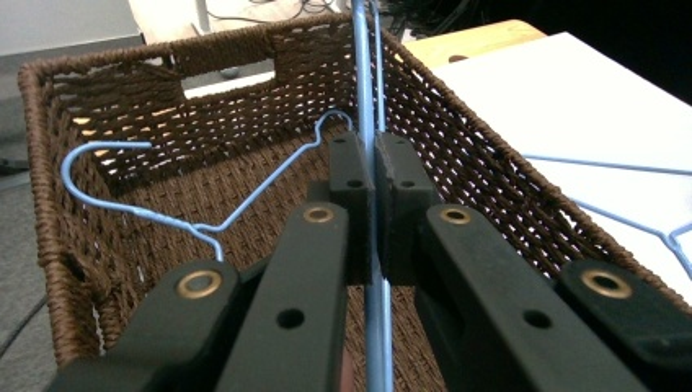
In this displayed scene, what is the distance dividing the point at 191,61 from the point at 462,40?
51.2cm

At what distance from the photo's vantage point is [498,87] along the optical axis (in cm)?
50.8

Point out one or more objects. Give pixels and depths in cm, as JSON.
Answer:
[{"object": "basket", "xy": [162, 244], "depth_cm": 28.2}]

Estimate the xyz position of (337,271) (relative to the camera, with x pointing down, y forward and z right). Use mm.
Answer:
(14, 64, -2)

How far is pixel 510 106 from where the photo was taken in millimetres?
480

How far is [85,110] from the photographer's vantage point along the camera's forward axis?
0.258m

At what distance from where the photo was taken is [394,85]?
319 millimetres

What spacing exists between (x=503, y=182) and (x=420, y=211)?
0.182 meters

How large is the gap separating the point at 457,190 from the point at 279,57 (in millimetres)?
193

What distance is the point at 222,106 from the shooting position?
1.040 feet

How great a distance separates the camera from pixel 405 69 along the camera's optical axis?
11.75 inches

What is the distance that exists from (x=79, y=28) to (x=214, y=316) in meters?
1.766

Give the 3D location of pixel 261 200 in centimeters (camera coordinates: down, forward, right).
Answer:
(0.3, 32.1, -7.6)

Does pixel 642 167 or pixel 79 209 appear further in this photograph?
pixel 642 167

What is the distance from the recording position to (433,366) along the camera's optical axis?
0.251 meters

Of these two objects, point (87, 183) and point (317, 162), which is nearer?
point (87, 183)

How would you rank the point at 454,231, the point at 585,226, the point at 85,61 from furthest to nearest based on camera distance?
the point at 85,61
the point at 585,226
the point at 454,231

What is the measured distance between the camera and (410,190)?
8.7 cm
